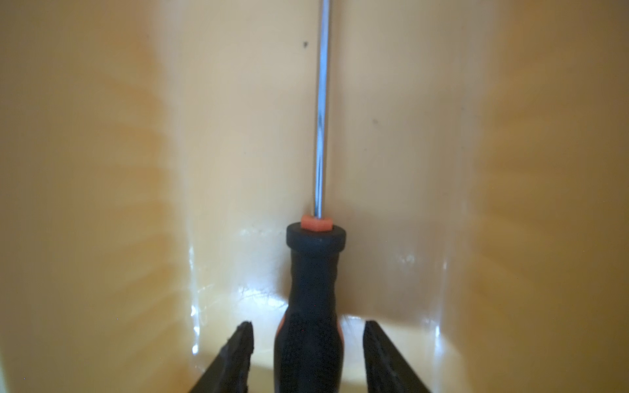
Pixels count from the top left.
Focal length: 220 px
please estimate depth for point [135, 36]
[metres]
0.099
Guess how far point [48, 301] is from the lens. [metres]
0.082
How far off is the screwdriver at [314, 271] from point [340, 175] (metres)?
0.045
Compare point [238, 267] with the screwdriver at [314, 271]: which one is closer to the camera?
screwdriver at [314, 271]
